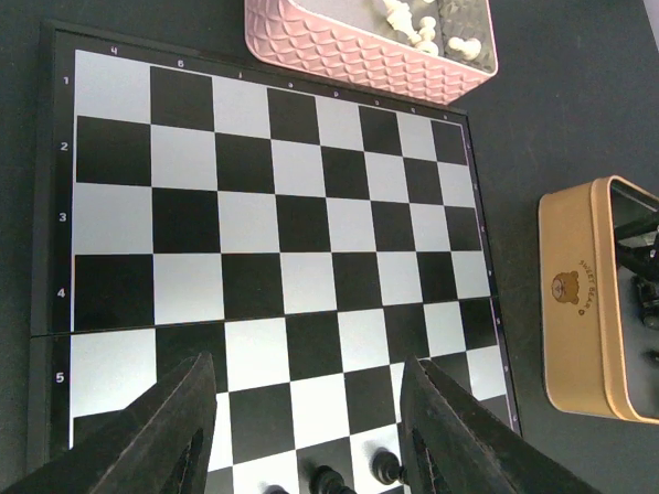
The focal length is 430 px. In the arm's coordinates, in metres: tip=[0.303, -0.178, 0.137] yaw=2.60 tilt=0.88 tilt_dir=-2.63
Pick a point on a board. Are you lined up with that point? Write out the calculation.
Board: at (274, 231)
Spot straight below the gripper: (181, 369)
Error right in the image: about 0.041 m
Error up in the image: about 0.069 m
Image right, in the arm's axes = (cos(yaw), sin(yaw)) = (cos(2.60), sin(2.60)) = (-0.857, 0.516)
Image up, in the arm's axes = (-sin(yaw), cos(yaw)) = (-0.516, -0.857)
Move = error right * image right + error up * image up = 0.041 * (-0.857, 0.516) + 0.069 * (-0.516, -0.857) = (-0.071, -0.038) m
Goal = tip + move = (0.303, -0.178) + (-0.071, -0.038) = (0.232, -0.216) m
Length of the move = sqrt((-0.071)^2 + (-0.038)^2) = 0.081 m
Lined up (within 0.02 m)? 0.081 >= 0.02, so no
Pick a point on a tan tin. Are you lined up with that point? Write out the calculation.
Tan tin: at (582, 297)
Spot straight below the gripper: (181, 369)
Error right in the image: about 0.286 m
Error up in the image: about 0.050 m
Image right, in the arm's axes = (cos(yaw), sin(yaw)) = (cos(2.60), sin(2.60)) = (-0.857, 0.516)
Image up, in the arm's axes = (-sin(yaw), cos(yaw)) = (-0.516, -0.857)
Move = error right * image right + error up * image up = 0.286 * (-0.857, 0.516) + 0.050 * (-0.516, -0.857) = (-0.271, 0.105) m
Goal = tip + move = (0.303, -0.178) + (-0.271, 0.105) = (0.032, -0.073) m
Length of the move = sqrt((-0.271)^2 + 0.105^2) = 0.291 m
Lined up (within 0.02 m)? 0.291 >= 0.02, so no
